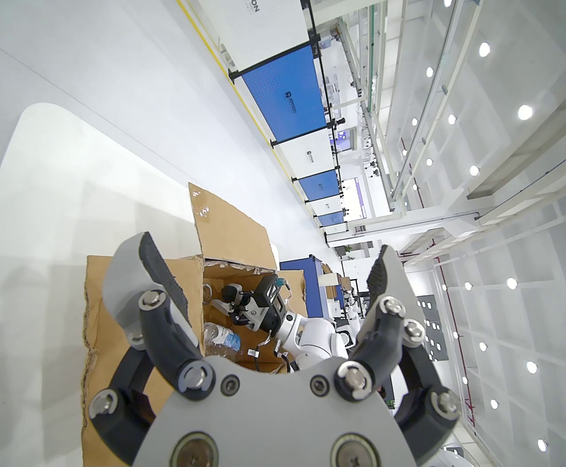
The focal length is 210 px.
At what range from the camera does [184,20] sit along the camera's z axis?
6.128ft

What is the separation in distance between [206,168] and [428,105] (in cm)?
490.5

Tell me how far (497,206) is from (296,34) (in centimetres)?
509.7

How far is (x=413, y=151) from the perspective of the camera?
211.42 inches

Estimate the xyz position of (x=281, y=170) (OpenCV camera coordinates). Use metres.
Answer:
(0.112, -1.323, 4.120)

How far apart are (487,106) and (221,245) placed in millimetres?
6072

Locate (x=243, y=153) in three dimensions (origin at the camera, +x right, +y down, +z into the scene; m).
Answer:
(-0.395, -1.056, 2.611)

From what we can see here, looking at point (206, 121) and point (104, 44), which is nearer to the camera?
point (104, 44)

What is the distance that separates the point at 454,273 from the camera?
6.845 meters

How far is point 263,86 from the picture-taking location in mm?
2763

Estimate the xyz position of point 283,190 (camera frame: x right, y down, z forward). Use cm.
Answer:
(14.9, -89.7, 396.1)

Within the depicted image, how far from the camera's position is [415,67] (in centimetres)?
511.6

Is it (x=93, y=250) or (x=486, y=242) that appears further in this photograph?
(x=486, y=242)

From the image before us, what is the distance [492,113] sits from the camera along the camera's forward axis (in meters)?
3.698

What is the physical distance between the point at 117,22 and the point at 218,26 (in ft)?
4.409

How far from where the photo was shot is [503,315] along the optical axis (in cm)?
480.6

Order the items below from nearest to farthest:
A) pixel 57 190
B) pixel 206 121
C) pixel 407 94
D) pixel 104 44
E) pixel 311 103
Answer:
pixel 57 190 < pixel 104 44 < pixel 206 121 < pixel 311 103 < pixel 407 94

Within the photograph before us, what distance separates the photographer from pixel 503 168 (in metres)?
3.866

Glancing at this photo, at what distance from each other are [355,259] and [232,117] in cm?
604.2

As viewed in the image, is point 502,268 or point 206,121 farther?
point 502,268

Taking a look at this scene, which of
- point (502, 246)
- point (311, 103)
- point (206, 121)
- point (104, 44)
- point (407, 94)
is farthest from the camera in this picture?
point (407, 94)

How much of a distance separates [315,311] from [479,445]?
379.78 inches

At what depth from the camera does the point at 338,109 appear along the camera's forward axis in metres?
6.114
